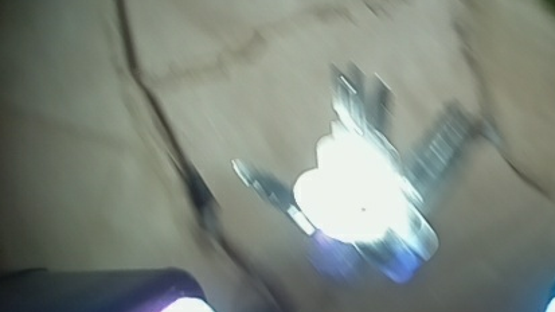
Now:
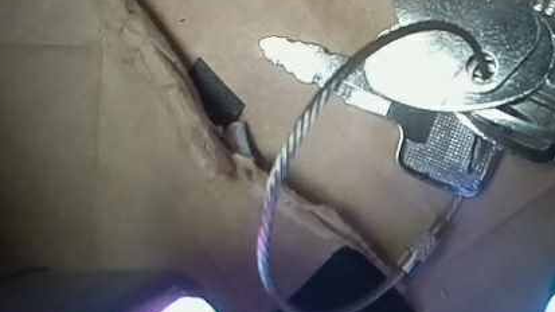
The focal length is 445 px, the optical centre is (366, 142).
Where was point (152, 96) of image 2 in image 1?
[155, 180]
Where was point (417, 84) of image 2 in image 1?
[323, 206]
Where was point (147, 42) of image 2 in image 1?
[161, 146]
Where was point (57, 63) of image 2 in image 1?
[87, 142]
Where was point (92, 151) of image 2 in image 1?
[99, 206]
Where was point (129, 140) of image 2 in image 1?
[130, 205]
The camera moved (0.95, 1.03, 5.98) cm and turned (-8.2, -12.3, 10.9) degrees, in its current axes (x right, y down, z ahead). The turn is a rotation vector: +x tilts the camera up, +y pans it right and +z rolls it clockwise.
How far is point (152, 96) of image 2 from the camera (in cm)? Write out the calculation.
Match in image 1: (155, 180)
Lens distortion: small
Without the rotation = (155, 180) rotated by (8.2, 12.3, -10.9) degrees = (267, 143)
Parallax in x = 267 - 152 = 115 px
Pixels from centre = 267 - 366 = -99 px
Depth = (focal length * move right - pixels from centre * move ahead) / parallax = (445 * 0.95 - (-99) * 5.98) / 115 = (422.75 - (-592.02)) / 115 = 1014.77 / 115 = 8.8 cm
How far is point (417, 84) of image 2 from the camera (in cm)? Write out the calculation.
Match in image 1: (323, 206)
Lens distortion: small
Without the rotation = (323, 206) rotated by (8.2, 12.3, -10.9) degrees = (425, 140)
Parallax in y = 140 - 84 = 56 px
Pixels from centre = 140 - 142 = -2 px
Depth = (focal length * move down - pixels from centre * move ahead) / parallax = (445 * 1.03 - (-2) * 5.98) / 56 = (458.35 - (-11.96)) / 56 = 470.31 / 56 = 8.4 cm
